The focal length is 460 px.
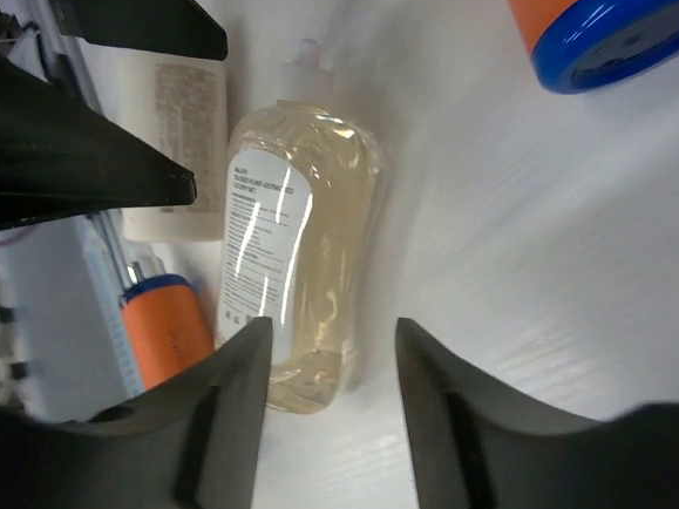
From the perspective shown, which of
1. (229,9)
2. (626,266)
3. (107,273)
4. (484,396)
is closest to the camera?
(484,396)

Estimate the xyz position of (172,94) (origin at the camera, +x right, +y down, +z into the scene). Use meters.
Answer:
(-0.097, -0.093, 0.268)

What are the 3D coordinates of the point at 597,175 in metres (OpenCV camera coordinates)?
(0.098, -0.030, 0.174)

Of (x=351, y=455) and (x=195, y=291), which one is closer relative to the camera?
(x=351, y=455)

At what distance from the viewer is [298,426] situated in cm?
29.8

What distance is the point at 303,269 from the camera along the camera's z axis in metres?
0.22

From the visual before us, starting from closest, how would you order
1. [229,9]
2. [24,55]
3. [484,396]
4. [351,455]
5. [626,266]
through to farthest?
[484,396]
[626,266]
[351,455]
[229,9]
[24,55]

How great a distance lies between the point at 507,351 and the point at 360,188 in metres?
0.10

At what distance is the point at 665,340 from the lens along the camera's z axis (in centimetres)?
16.2

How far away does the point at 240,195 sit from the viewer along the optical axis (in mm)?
243

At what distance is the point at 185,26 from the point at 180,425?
195mm

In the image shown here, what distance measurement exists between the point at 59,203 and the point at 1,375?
0.82m

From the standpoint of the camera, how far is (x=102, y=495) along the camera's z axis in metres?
0.05

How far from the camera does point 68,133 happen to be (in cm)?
13.5

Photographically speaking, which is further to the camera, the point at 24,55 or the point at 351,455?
the point at 24,55

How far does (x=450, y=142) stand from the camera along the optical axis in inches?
8.42

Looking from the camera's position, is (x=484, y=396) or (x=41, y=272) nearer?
(x=484, y=396)

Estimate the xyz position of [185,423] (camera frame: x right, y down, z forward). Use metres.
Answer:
(-0.026, 0.029, 0.077)

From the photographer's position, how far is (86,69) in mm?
502

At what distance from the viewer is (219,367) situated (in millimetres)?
101

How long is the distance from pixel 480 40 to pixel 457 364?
0.521ft

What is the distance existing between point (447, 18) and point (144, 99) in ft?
0.57

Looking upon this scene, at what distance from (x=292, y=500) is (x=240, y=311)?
15.0cm
